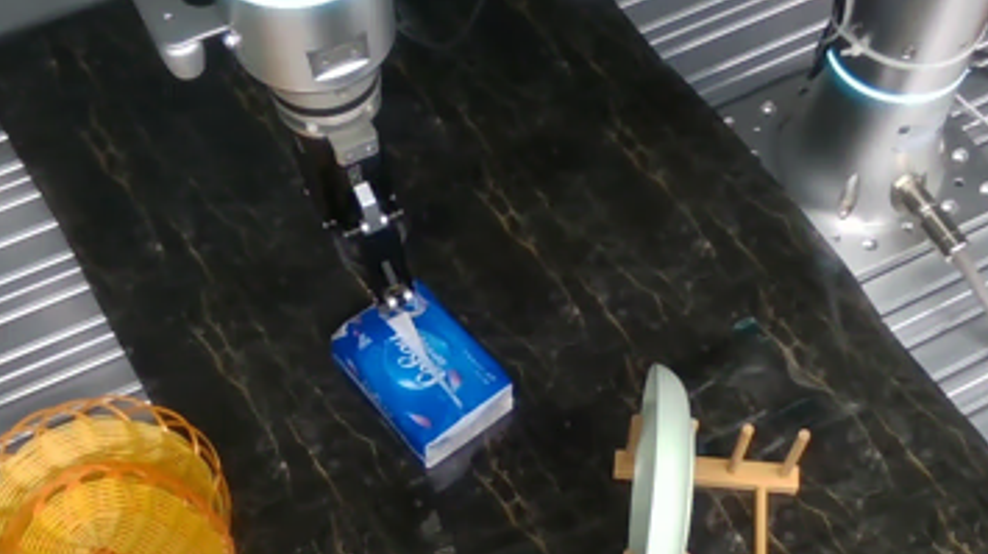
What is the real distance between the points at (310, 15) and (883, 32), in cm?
51.9
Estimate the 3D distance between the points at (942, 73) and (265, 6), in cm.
59.6
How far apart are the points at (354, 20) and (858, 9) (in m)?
0.486
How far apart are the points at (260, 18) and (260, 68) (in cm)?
3.9
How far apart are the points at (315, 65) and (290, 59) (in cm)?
1.4
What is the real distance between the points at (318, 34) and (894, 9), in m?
0.503
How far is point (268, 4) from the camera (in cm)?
69.4
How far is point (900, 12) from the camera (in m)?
1.000
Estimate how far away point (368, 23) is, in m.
0.720
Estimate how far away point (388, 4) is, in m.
0.736
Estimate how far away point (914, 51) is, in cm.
102.8
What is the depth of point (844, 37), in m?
1.062
